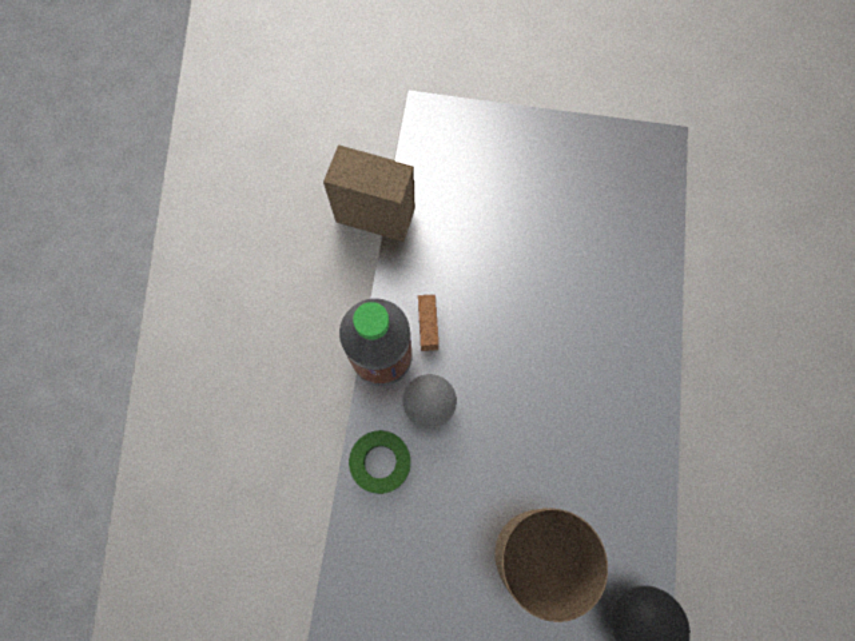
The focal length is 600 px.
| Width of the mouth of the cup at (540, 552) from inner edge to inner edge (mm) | 87 |
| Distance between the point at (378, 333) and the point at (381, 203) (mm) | 161 |
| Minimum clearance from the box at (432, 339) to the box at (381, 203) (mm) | 73 |
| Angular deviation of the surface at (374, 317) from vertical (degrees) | 90 |
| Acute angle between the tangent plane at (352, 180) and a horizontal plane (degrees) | 1 |
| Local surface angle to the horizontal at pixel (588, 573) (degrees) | 87 |
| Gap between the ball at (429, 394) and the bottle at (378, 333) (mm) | 14 |
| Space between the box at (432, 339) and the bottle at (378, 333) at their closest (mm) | 9 |
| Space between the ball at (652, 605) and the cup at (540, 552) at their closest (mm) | 31 |
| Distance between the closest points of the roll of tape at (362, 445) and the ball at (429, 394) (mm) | 20 |
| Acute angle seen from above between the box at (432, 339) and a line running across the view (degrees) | 87 |
